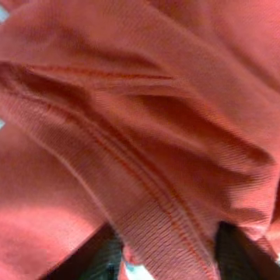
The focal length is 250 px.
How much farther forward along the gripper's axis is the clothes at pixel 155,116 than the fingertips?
0.4 in.

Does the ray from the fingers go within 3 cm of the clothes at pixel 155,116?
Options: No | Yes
No

